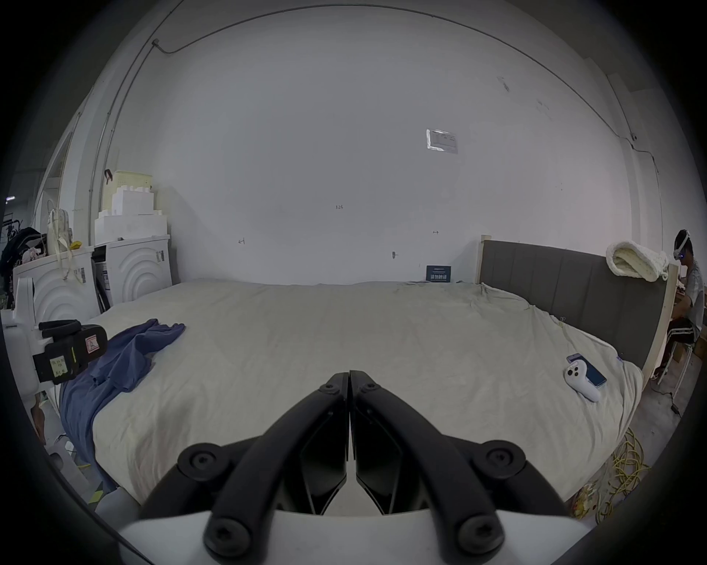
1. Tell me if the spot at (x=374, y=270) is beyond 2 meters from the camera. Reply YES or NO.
NO
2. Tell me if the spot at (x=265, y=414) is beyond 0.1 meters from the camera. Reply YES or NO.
YES
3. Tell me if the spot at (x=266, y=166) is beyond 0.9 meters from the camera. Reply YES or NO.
YES
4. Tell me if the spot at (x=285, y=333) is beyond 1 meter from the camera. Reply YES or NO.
NO
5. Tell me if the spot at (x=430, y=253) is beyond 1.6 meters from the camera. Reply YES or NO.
NO
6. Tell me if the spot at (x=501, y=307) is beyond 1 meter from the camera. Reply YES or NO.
NO
